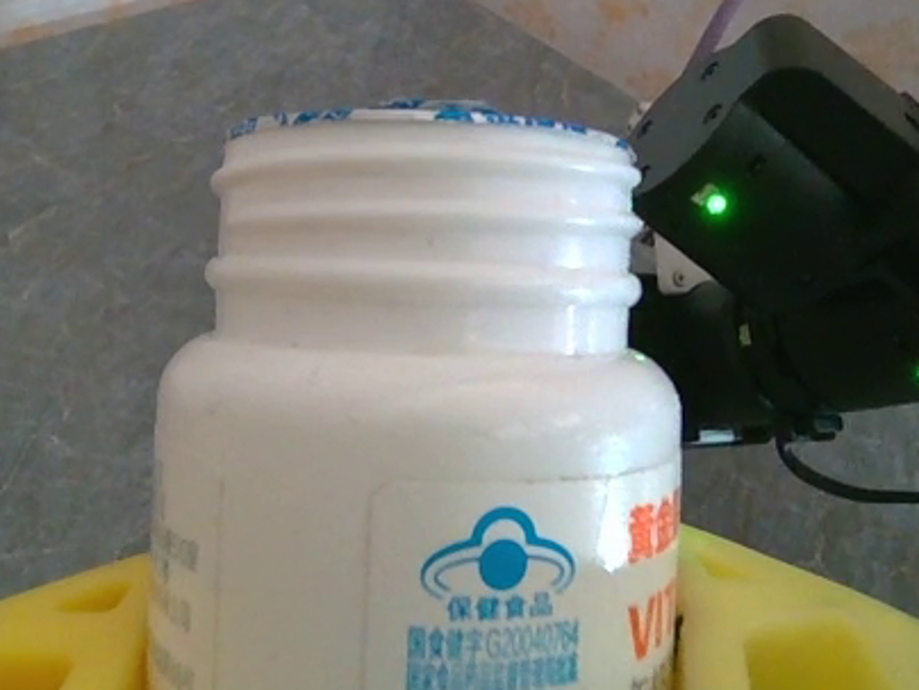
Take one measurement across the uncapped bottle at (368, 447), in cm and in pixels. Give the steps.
Real size ≈ 4.0 cm
Endpoints: (155, 447), (679, 447)
Size in pixels = 679 − 155 = 524 px
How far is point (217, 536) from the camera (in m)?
0.061
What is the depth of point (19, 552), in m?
0.331
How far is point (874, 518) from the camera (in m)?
0.445
